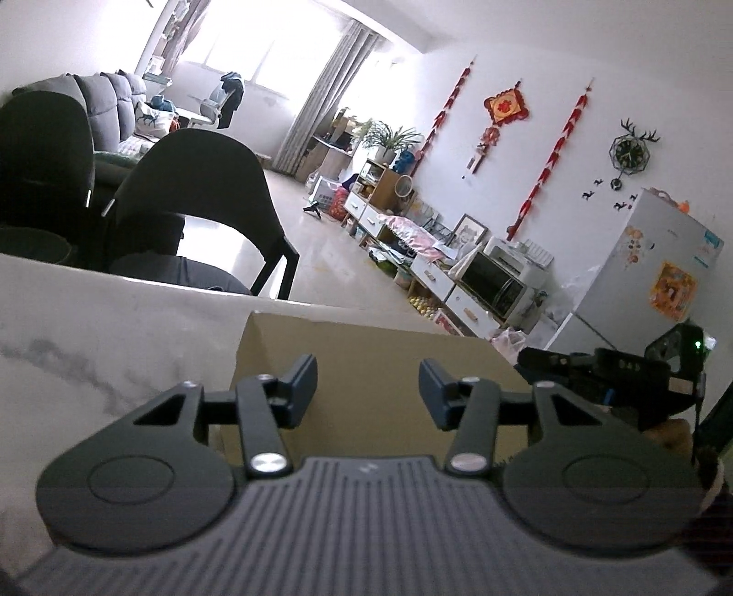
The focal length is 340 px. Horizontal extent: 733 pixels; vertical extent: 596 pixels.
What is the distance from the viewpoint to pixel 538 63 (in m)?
2.14

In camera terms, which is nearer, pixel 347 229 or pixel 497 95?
pixel 497 95

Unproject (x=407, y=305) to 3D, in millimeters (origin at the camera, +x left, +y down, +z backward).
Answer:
(-279, 130, -2484)

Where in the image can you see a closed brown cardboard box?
(366, 353)

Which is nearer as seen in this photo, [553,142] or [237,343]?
[237,343]

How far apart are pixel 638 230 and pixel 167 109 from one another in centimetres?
322.0

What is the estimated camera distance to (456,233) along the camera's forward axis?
8.552 ft

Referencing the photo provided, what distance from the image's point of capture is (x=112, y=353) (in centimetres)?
20.0

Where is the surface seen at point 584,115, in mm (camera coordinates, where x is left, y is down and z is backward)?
(-1520, -1209, -1835)

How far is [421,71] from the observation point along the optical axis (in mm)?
3333

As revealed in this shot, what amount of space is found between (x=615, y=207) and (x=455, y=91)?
1974mm

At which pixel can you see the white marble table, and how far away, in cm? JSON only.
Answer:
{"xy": [114, 321], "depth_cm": 22.5}

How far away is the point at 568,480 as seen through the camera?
0.165ft

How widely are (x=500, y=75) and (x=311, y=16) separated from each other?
2802mm

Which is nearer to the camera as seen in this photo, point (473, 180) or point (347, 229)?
point (473, 180)

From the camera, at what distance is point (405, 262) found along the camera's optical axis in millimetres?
2582

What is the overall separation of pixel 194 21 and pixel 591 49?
165.02 inches

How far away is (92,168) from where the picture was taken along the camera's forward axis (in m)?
0.54

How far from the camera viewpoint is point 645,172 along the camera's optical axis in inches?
58.59
